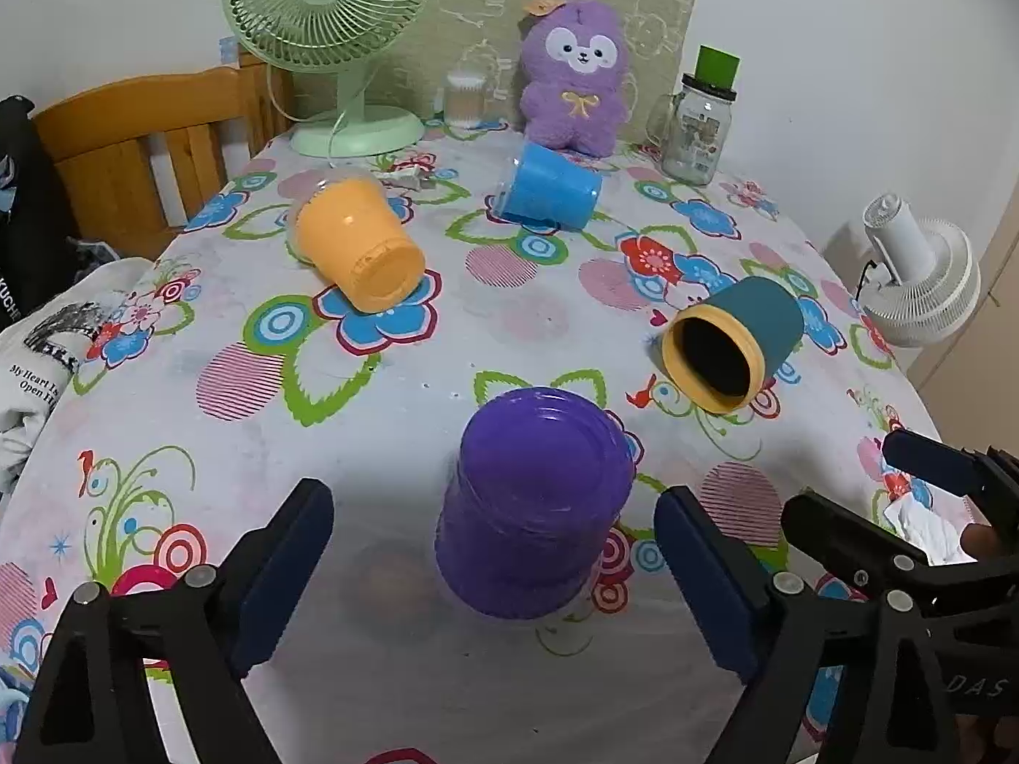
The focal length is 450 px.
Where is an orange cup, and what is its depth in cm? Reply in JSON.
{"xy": [359, 244], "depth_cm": 24.7}
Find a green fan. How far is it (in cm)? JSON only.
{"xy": [333, 10], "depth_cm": 30.7}
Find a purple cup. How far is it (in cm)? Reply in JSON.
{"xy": [536, 503], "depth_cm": 11.8}
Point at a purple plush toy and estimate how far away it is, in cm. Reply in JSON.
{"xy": [578, 76], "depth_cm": 45.8}
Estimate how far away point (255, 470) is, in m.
0.20
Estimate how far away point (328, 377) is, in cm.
24.1
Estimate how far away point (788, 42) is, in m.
0.45
